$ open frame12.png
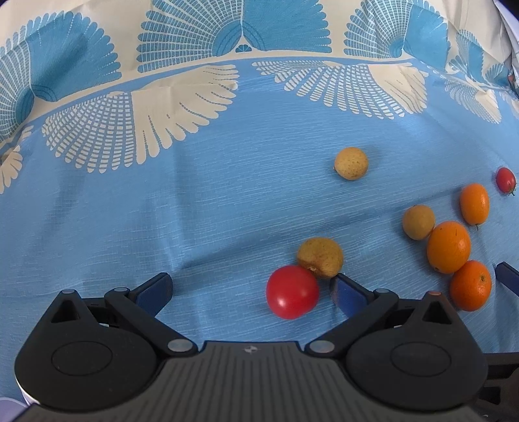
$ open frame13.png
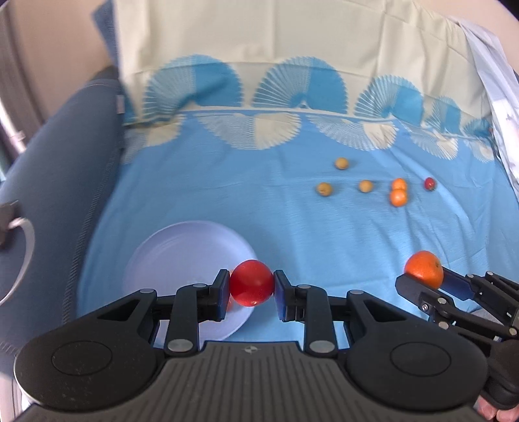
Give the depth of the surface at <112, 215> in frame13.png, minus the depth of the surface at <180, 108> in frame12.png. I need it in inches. 6.7in
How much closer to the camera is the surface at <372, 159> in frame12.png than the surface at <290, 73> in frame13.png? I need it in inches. 13.6in
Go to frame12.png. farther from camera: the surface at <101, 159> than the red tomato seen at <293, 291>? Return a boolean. true
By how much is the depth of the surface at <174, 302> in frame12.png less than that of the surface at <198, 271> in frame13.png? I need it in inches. 8.1in
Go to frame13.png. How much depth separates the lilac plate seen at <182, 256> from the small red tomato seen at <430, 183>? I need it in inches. 3.9in
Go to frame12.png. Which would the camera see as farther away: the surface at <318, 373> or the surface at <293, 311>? the surface at <293, 311>
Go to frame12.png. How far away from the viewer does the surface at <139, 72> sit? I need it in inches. 9.8in
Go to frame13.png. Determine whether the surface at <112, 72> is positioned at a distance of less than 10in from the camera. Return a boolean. false
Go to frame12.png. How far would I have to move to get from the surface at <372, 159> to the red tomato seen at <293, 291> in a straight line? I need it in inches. 5.6in
